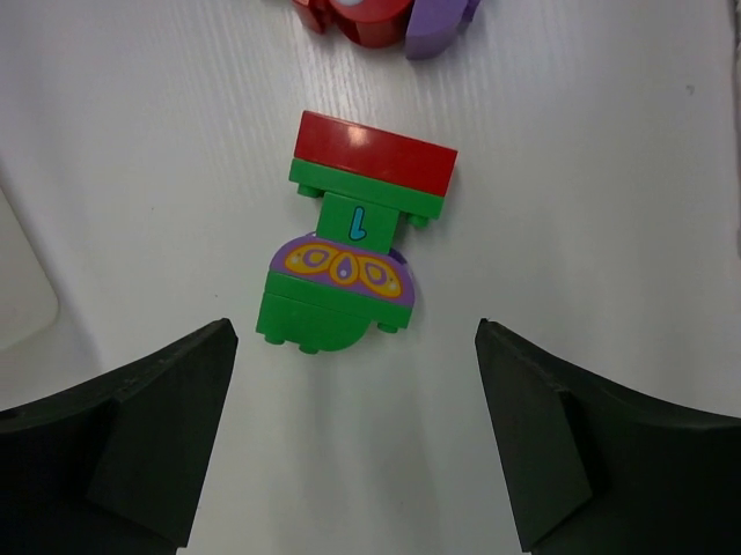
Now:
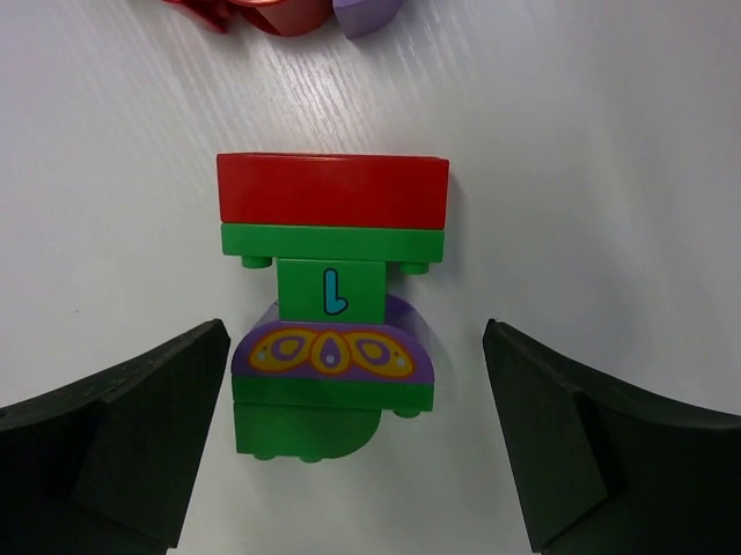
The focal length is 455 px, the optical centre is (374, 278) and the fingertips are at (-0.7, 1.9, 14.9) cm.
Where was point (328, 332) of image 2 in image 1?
[347, 252]
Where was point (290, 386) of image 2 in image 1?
[308, 287]
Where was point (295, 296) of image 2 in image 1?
[331, 221]
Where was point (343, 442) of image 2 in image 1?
[336, 338]
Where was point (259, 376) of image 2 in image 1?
[289, 274]
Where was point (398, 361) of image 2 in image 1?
[391, 285]
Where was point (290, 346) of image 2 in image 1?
[317, 257]
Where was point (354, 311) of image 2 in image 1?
[369, 241]
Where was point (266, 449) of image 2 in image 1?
[278, 333]
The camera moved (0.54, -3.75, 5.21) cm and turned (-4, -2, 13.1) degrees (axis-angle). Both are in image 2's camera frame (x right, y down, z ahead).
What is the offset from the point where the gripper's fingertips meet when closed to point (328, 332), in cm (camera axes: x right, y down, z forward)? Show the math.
Same point in image 1: (347, 252)
Lens distortion: small
Without the rotation = (347, 252) rotated by (4, 2, -13.1) degrees = (354, 225)
Disparity in y = 225 - 332 = -107 px
Pixels from centre = 225 - 278 = -53 px
Depth = (focal length × move down - pixels from centre × move ahead) / disparity = (455 × (-3.75) - (-53) × 5.21) / (-107) = (-1706.25 - (-276.13)) / (-107) = -1430.12 / (-107) = 13.4 cm
Right of the camera = (x - centre x) × depth / focal length = (328 - 374) × 13.4 / 455 = -1.4 cm
Down from the camera = (y - centre y) × depth / focal length = (332 - 278) × 13.4 / 455 = 1.6 cm
From the fingertips = (right, down, depth) - fingertips = (-1.4, 1.6, 13.4) - (-0.7, 1.9, 14.9) = (-0.7, -0.3, -1.5) cm
Between the fingers? maybe
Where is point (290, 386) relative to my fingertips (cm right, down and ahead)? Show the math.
Same point in image 1: (308, 287)
Lens distortion: small
Without the rotation = (308, 287) rotated by (4, 2, -13.1) degrees = (324, 268)
Disparity in y = 268 - 386 = -118 px
Pixels from centre = 268 - 278 = -10 px
Depth = (focal length × move down - pixels from centre × move ahead) / disparity = (455 × (-3.75) - (-10) × 5.21) / (-118) = (-1706.25 - (-52.1)) / (-118) = -1654.15 / (-118) = 14.0 cm
Right of the camera = (x - centre x) × depth / focal length = (290 - 374) × 14.0 / 455 = -2.6 cm
Down from the camera = (y - centre y) × depth / focal length = (386 - 278) × 14.0 / 455 = 3.3 cm
From the fingertips = (right, down, depth) - fingertips = (-2.6, 3.3, 14.0) - (-0.7, 1.9, 14.9) = (-1.9, 1.4, -0.9) cm
Between the fingers? yes
